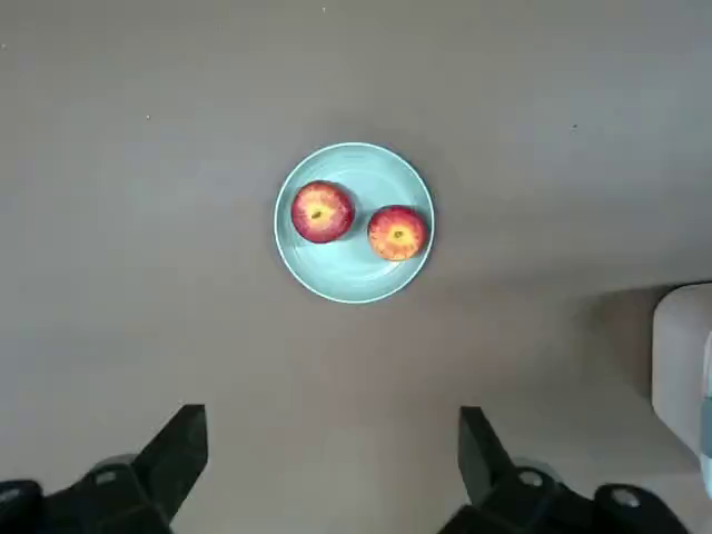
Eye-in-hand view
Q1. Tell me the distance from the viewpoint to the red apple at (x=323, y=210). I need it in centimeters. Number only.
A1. 49.1

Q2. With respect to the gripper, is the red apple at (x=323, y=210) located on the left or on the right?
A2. left

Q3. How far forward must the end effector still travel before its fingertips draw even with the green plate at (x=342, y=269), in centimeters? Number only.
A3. 41.2

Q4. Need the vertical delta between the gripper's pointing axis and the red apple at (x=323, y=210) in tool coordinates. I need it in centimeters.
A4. 7.8 up

